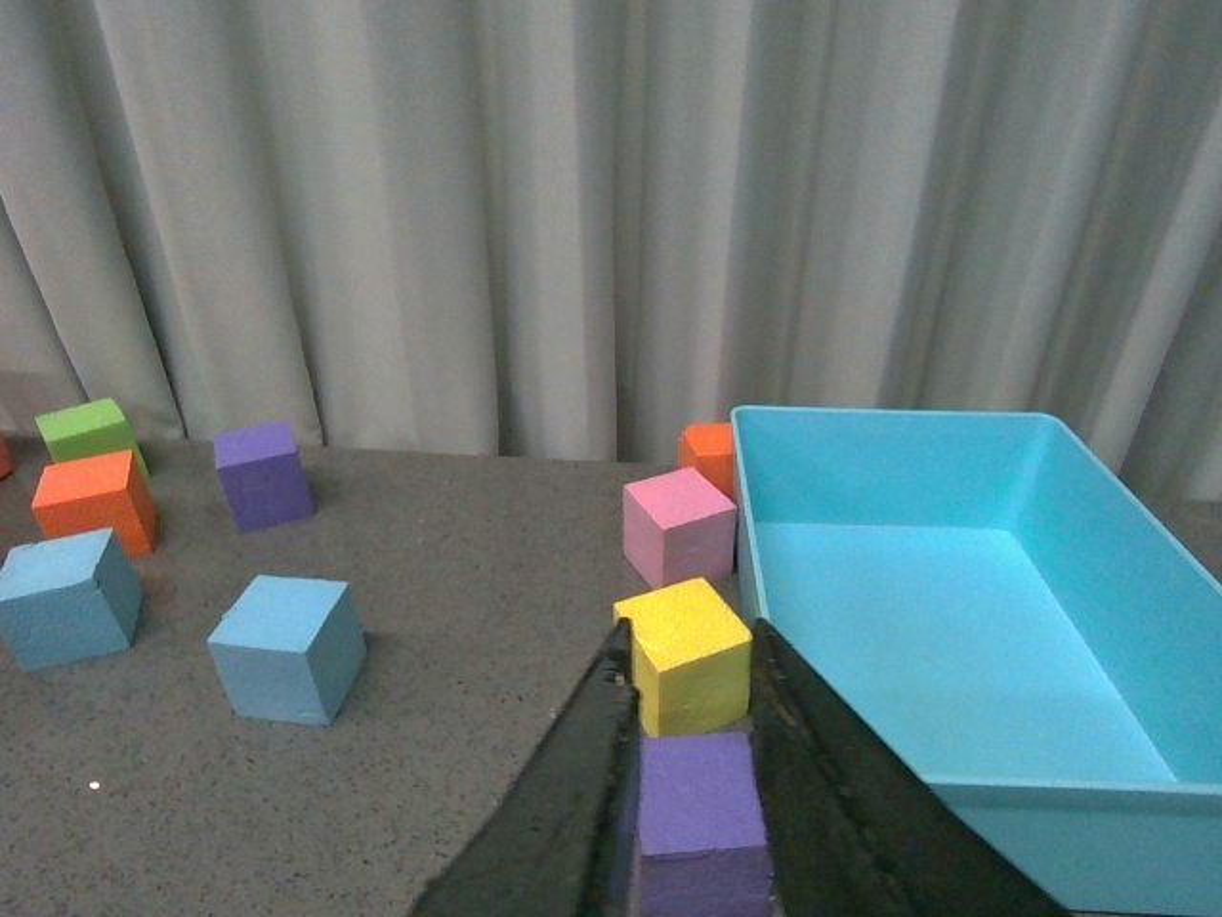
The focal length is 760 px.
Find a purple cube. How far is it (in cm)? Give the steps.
Pixel: (260, 469)
Edges: (248, 427), (275, 525)
Apparent size = sqrt((275 - 248)^2 + (525 - 427)^2) = 102 px
Actual size ≈ 8.3 cm
Depth = focal length * actual size / apparent size = 760 * 8.3 / 102 = 61.8 cm
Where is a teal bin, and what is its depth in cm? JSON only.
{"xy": [999, 606], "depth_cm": 52.6}
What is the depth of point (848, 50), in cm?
56.9
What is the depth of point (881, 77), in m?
0.555
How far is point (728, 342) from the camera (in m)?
0.663
